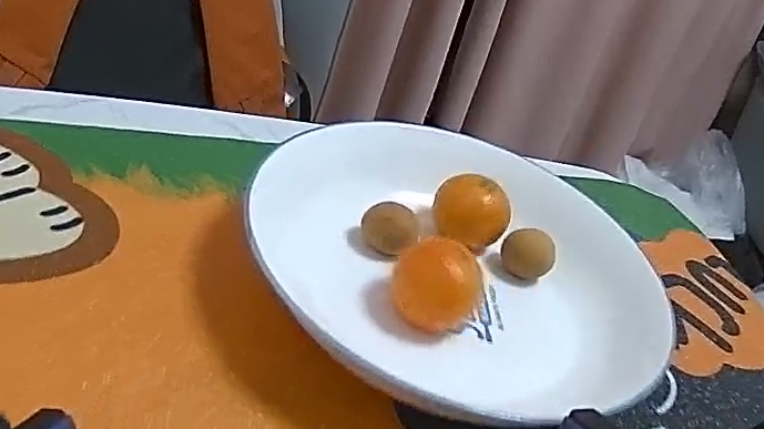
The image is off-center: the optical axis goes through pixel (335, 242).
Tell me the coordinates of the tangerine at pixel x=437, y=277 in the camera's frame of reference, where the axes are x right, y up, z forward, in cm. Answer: (5.0, -2.3, 34.6)
